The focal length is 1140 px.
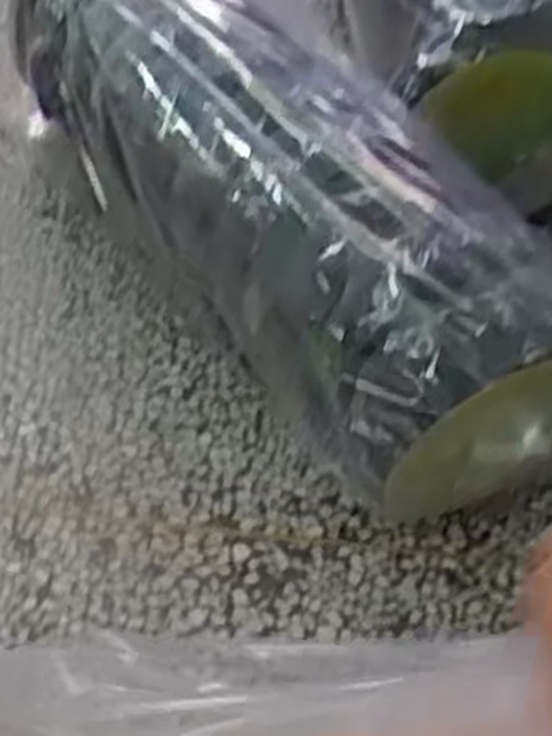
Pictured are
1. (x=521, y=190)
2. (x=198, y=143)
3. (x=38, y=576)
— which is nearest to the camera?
(x=38, y=576)

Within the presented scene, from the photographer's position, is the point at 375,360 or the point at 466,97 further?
the point at 466,97

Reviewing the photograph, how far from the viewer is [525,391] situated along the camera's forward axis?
2.170 ft

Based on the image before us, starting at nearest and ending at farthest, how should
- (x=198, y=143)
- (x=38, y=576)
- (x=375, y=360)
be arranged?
(x=375, y=360) < (x=38, y=576) < (x=198, y=143)

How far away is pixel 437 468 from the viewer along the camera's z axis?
68.7 cm

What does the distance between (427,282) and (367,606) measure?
0.673ft

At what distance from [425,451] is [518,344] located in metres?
0.08

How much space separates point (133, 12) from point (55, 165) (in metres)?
0.17

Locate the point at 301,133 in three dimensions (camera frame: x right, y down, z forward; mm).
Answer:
(15, -147, 760)

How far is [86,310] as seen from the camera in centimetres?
90.3

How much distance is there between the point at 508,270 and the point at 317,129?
0.533 ft

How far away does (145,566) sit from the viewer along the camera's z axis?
2.456ft

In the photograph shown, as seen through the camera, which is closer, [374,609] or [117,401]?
[374,609]

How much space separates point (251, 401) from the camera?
83.8 cm

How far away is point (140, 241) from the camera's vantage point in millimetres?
907

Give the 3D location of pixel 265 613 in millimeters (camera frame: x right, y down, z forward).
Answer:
(-6, 157, 723)

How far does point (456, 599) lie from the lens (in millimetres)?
730

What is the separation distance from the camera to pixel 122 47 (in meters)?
0.89

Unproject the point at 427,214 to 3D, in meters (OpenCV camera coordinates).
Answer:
(0.090, -0.090, 0.722)

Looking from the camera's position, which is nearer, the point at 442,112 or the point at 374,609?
the point at 374,609

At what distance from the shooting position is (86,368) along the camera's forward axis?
0.87 m

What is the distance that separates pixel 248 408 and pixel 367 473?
6.69 inches

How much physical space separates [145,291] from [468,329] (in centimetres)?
33.4
